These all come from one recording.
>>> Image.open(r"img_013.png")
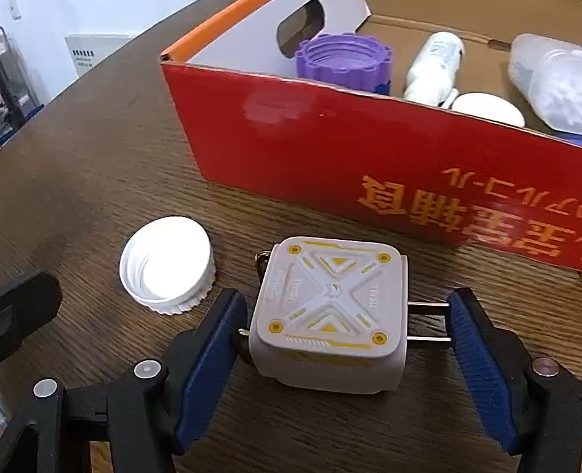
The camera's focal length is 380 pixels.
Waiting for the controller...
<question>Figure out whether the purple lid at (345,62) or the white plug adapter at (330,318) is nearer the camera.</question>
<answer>The white plug adapter.</answer>
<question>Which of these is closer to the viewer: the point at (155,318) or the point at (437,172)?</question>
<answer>That's the point at (437,172).</answer>
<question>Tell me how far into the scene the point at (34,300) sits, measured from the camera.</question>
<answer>It's roughly 3.9 inches from the lens.</answer>
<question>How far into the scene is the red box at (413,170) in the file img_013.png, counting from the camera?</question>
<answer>Approximately 4.8 inches.</answer>
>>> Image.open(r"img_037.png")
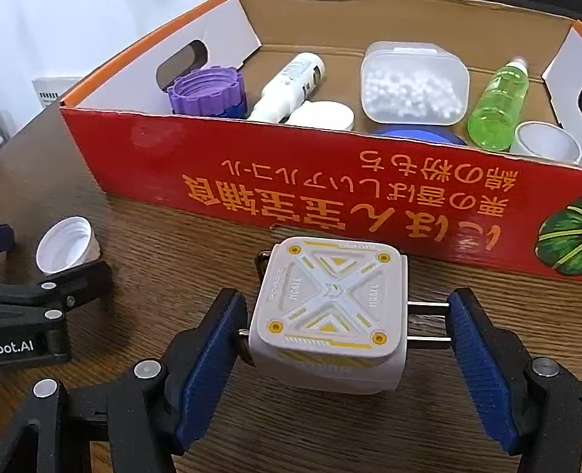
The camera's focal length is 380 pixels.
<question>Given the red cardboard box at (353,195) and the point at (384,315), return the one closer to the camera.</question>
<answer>The point at (384,315), I think.</answer>
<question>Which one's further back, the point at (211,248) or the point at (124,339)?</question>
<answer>Farther: the point at (211,248)</answer>
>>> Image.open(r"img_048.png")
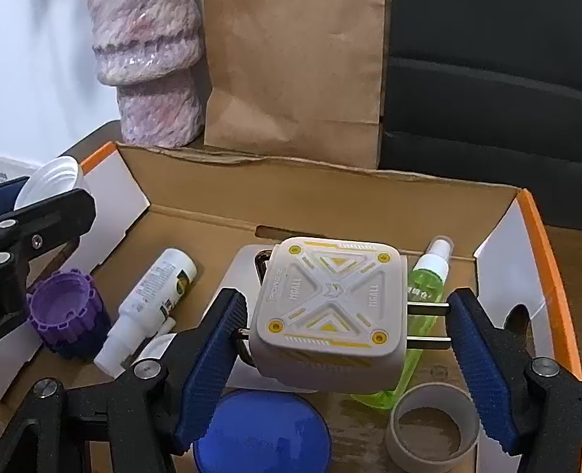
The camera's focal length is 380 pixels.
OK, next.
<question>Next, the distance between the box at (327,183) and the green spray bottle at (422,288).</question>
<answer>roughly 3.8 inches</answer>
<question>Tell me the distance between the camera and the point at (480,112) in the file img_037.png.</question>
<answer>Roughly 7.8 inches from the viewpoint.</answer>
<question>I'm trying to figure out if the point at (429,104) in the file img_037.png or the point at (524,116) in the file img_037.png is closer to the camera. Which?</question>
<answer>It's the point at (429,104) in the file img_037.png.</answer>
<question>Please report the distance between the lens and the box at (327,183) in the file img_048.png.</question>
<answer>The depth is 10.0 inches.</answer>
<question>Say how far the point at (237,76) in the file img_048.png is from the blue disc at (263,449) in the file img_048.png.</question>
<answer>Just about 13.6 inches.</answer>
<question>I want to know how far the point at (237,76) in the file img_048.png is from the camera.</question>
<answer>Estimated at 14.7 inches.</answer>
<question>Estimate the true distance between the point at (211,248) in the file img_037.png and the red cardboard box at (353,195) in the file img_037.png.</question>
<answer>Straight line: 3.2 inches.</answer>
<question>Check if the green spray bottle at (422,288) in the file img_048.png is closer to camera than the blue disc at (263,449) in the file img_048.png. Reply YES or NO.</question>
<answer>NO</answer>
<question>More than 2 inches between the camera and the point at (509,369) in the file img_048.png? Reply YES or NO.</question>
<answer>YES</answer>
